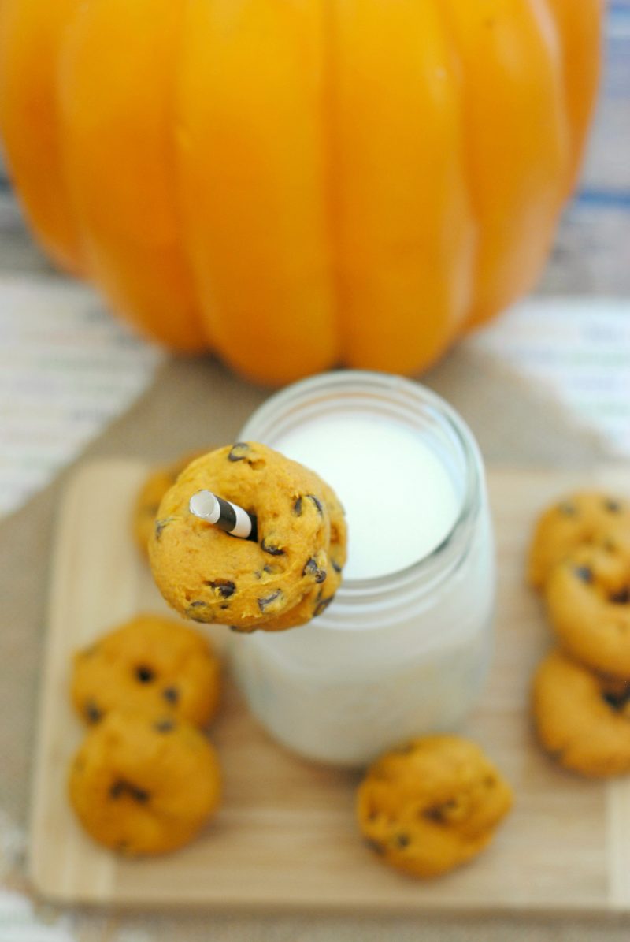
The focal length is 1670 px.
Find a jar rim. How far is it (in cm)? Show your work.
Position in the image: (412, 397)
Edges: (336, 371), (447, 554)
Size in the image = √((447 - 336)² + (554 - 371)²) = 214 px
True size ≈ 6.5 cm
Depth = focal length × true size / size in the image = 1670 × 6.5 / 214 = 50.7 cm
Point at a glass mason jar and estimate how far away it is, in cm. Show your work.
Position in the image: (388, 616)
Edges: (360, 763), (408, 381)
Size in the image = √((408 - 360)² + (763 - 381)²) = 385 px
True size ≈ 12.0 cm
Depth = focal length × true size / size in the image = 1670 × 12.0 / 385 = 52.1 cm
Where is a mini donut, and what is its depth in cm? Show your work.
Position in the image: (249, 564)
Edges: (150, 556), (345, 528)
Size in the image = √((345 - 150)² + (556 - 528)²) = 197 px
True size ≈ 4.9 cm
Depth = focal length × true size / size in the image = 1670 × 4.9 / 197 = 41.5 cm
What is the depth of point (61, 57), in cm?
57.4
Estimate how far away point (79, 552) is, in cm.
62.0
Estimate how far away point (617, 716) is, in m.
0.56
